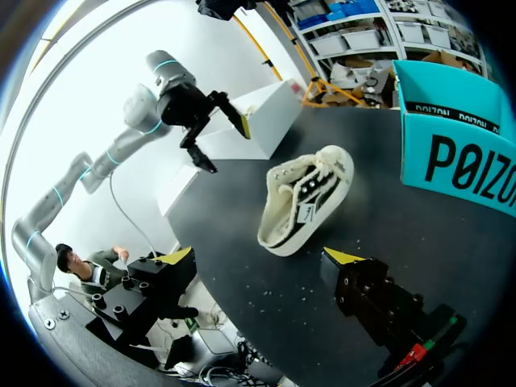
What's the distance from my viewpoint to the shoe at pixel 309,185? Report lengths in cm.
26.7 centimeters.
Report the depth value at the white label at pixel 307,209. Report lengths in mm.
277 millimeters.
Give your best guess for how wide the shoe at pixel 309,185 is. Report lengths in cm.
13.3 centimeters.
